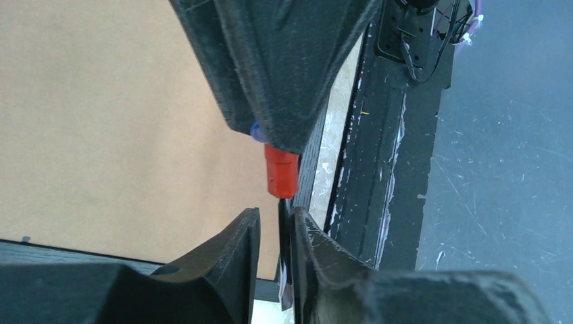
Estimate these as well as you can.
In terms of depth, which comes first from the camera: the spot at pixel <114, 30> or the spot at pixel <424, 55>?
Answer: Of the spot at pixel <114, 30> and the spot at pixel <424, 55>, the lower depth value goes to the spot at pixel <114, 30>.
Measured from the camera, is the spot at pixel <425, 208> farther than the spot at pixel <75, 119>?
Answer: Yep.
If I'm looking through this camera, how far away is the spot at pixel <459, 190>?
Answer: The spot at pixel <459, 190> is at a depth of 362 mm.
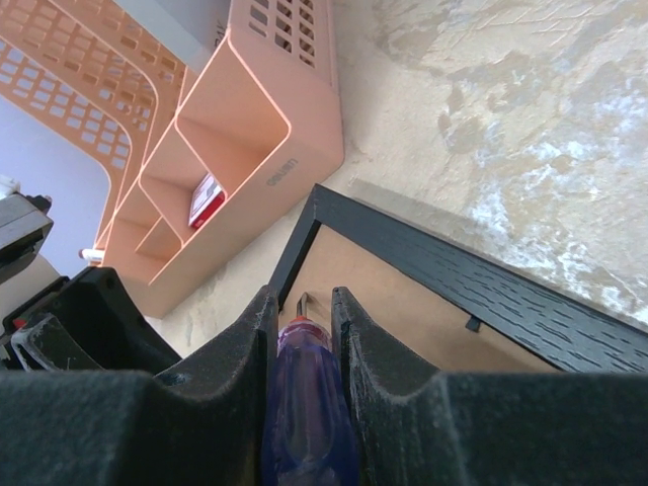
In terms of depth, which comes first from the camera: the spot at pixel <412, 314> or the spot at pixel <342, 109>?
Answer: Of the spot at pixel <412, 314> and the spot at pixel <342, 109>, the lower depth value goes to the spot at pixel <412, 314>.
Measured from the camera, is the spot at pixel <100, 351> farther than the spot at pixel <97, 465>?
Answer: Yep.
If I'm looking through this camera, how far away is the spot at pixel <188, 200>?
Answer: The spot at pixel <188, 200> is at a depth of 391 mm.
